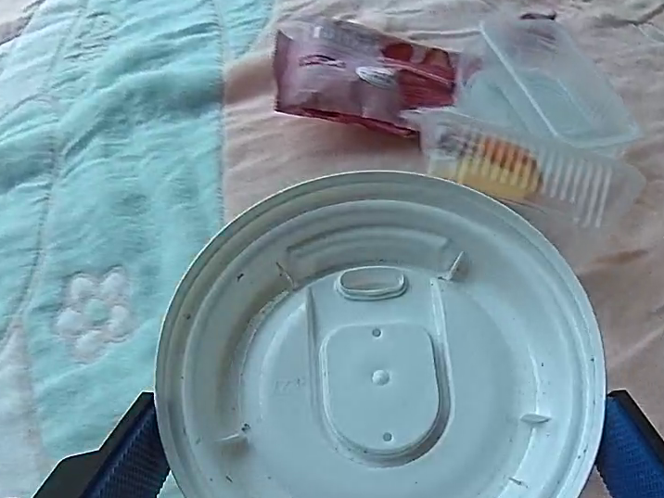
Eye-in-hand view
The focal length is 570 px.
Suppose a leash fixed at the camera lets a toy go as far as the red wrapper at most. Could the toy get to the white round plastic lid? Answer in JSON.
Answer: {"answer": "yes"}
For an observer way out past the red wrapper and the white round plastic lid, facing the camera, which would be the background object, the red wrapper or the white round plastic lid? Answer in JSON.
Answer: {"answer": "the white round plastic lid"}
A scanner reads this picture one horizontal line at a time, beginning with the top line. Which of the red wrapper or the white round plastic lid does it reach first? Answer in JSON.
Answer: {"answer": "the red wrapper"}
